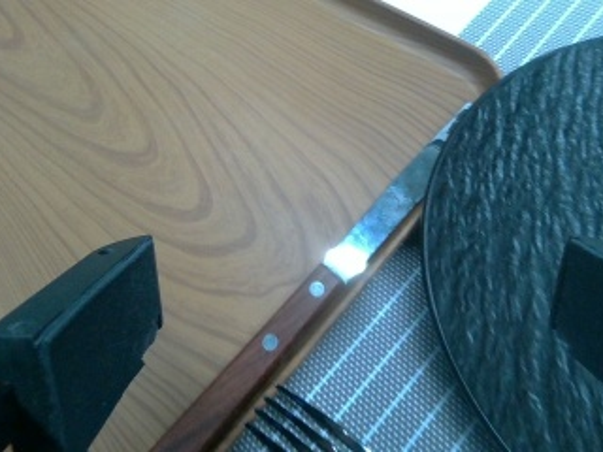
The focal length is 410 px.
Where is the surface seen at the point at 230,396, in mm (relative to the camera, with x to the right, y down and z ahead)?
(-26, 63, 152)

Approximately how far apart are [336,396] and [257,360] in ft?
0.112

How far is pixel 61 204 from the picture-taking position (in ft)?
0.685

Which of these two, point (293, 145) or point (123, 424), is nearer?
point (123, 424)

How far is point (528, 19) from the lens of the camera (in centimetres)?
21.5

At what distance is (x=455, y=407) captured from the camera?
0.494 feet

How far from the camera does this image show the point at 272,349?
156mm

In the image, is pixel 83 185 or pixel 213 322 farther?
pixel 83 185

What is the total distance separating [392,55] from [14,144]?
212mm

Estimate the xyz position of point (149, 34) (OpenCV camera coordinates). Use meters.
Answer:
(-0.091, -0.115, 0.248)

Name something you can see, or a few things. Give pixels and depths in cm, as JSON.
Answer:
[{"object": "fork", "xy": [294, 426], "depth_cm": 15.5}, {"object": "tray", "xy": [108, 142], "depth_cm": 22.0}, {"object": "plate", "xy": [579, 170], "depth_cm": 16.3}, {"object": "wooden handle", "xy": [281, 330], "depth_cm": 15.8}]

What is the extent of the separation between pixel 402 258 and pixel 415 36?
0.399ft

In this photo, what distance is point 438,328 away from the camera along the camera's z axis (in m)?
0.142

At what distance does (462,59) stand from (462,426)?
168 millimetres

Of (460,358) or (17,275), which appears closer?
(460,358)

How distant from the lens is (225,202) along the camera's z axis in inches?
7.70

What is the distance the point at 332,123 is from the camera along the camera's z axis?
204 millimetres

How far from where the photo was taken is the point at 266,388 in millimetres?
154
